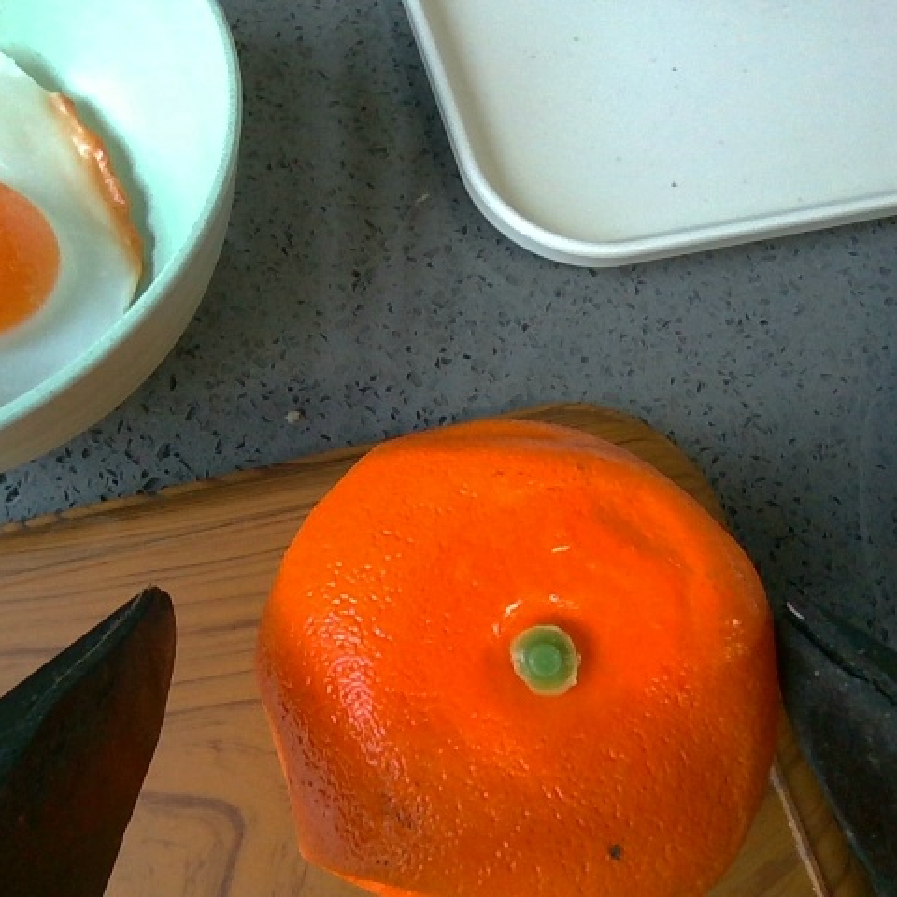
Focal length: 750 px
Query: How far am I from the orange, measured at the fingertips in cm?
Result: 1.7
